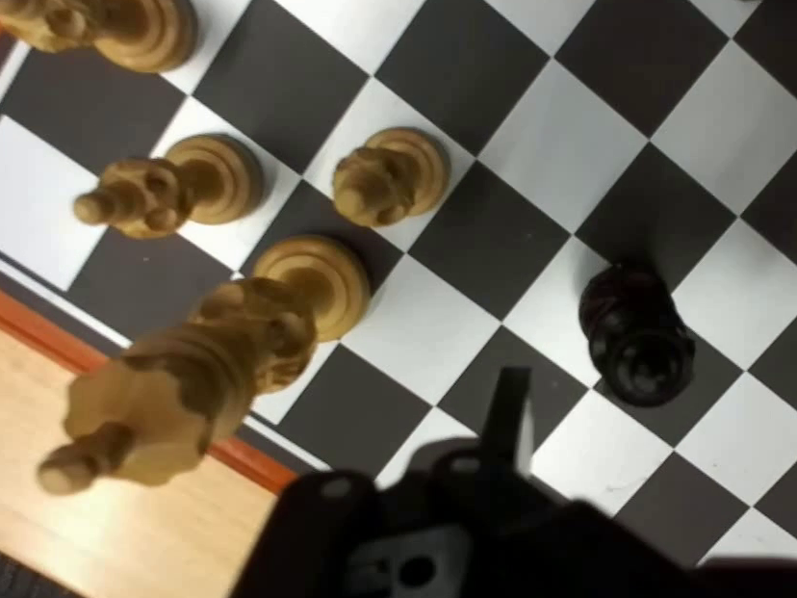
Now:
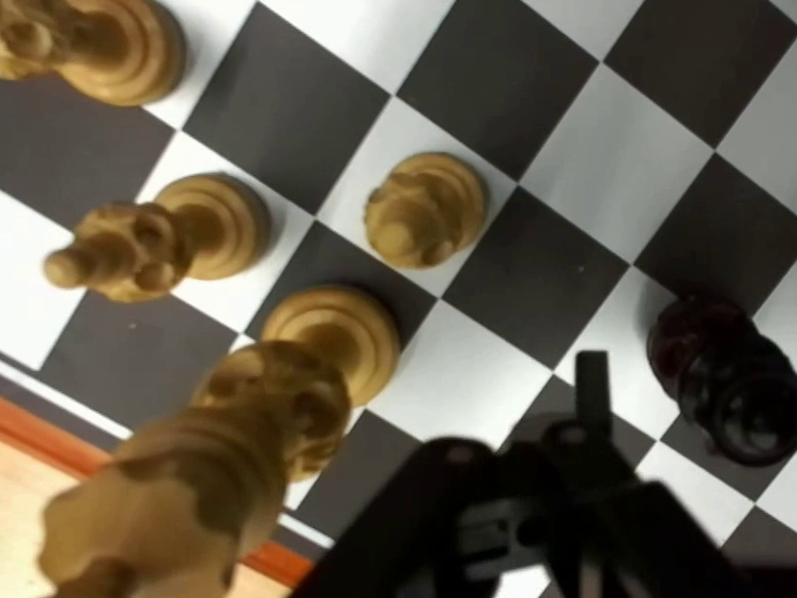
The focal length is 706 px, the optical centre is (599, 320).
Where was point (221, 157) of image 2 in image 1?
[224, 120]
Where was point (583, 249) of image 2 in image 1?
[532, 219]
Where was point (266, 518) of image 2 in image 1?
[235, 412]
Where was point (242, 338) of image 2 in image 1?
[236, 274]
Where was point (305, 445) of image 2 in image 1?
[275, 362]
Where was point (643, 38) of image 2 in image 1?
[590, 38]
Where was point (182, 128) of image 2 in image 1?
[192, 94]
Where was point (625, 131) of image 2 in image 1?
[571, 118]
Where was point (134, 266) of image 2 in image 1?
[144, 209]
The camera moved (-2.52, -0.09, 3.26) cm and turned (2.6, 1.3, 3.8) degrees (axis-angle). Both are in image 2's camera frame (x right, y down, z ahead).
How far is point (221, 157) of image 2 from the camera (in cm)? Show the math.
In image 1: (224, 120)
Lens distortion: small
Without the rotation = (224, 120) rotated by (-2.6, -1.3, -3.8) degrees = (196, 178)
Disparity in x = 196 - 221 = -25 px
Pixels from centre = 196 - 599 = -403 px
Depth = (focal length × move right - pixels from centre × move ahead) / disparity = (706 × (-2.52) - (-403) × 3.26) / (-25) = (-1779.12 - (-1313.78)) / (-25) = -465.34 / (-25) = 18.6 cm
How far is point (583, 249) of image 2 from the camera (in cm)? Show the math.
In image 1: (532, 219)
Lens distortion: small
Without the rotation = (532, 219) rotated by (-2.6, -1.3, -3.8) degrees = (511, 256)
Disparity in x = 511 - 583 = -72 px
Pixels from centre = 511 - 599 = -88 px
Depth = (focal length × move right - pixels from centre × move ahead) / disparity = (706 × (-2.52) - (-88) × 3.26) / (-72) = (-1779.12 - (-286.88)) / (-72) = -1492.24 / (-72) = 20.7 cm
